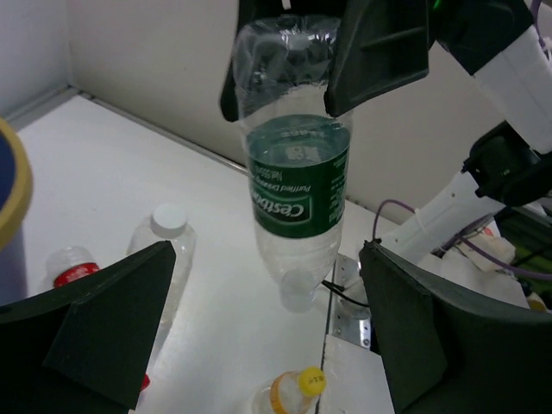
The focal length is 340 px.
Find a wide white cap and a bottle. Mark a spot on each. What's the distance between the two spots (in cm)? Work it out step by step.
Wide white cap: pixel (169, 217), depth ≈ 38.7 cm
Bottle: pixel (294, 392), depth ≈ 43.1 cm
Gap in the image plane ≈ 26.8 cm
Depth gap = 43.1 - 38.7 = 4.4 cm
Straight-line distance = sqrt(gap in the image plane^2 + depth gap^2) = sqrt(26.8^2 + 4.4^2) = 27.2 cm
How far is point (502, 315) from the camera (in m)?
0.067
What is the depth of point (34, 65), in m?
0.712
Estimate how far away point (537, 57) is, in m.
0.303
